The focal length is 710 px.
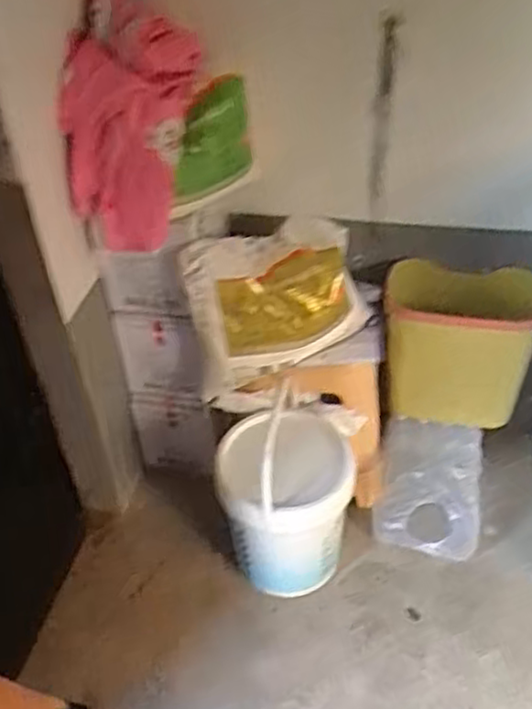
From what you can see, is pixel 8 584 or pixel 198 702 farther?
pixel 8 584

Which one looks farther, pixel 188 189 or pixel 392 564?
pixel 392 564

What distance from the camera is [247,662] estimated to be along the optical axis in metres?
1.597

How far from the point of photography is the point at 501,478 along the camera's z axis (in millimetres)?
1977

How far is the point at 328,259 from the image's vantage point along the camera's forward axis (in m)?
1.527

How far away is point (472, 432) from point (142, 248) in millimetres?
904

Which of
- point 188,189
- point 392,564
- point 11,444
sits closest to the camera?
point 188,189

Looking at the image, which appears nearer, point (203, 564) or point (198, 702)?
point (198, 702)

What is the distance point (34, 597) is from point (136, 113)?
1.267 m

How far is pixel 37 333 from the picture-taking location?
4.524 ft

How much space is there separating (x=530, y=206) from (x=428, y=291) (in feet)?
1.043

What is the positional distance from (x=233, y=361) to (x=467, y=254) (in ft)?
2.065

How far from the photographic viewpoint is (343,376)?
161.5cm

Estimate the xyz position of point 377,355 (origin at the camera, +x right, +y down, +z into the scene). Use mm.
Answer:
(246, 3, 1574)

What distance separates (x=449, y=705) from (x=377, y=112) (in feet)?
4.287

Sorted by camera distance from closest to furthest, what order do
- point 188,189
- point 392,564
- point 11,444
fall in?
point 188,189 → point 11,444 → point 392,564

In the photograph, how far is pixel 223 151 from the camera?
4.564 feet

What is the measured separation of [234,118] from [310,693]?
121.4 cm

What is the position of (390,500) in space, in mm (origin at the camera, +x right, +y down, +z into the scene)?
(302, 354, 1725)

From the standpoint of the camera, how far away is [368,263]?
1731mm

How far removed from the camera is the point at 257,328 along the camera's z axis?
1504 millimetres

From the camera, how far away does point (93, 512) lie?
183.6 cm

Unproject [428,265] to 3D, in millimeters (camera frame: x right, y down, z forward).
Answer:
(391, -214, 1719)
